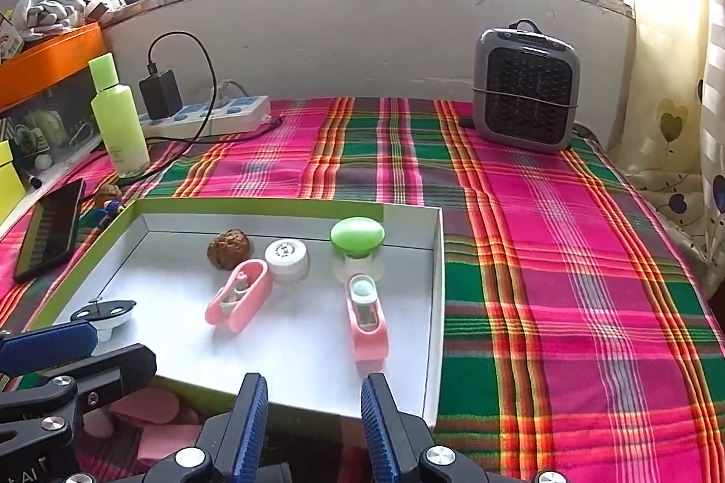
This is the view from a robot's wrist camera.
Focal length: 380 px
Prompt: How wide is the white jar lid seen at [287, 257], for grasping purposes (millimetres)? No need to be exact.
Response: 27 mm

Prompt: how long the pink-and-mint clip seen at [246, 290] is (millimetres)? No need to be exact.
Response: 47 mm

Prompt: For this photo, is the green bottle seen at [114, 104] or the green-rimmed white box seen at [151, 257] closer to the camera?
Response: The green-rimmed white box

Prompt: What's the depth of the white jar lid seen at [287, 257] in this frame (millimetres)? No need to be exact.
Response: 233 mm

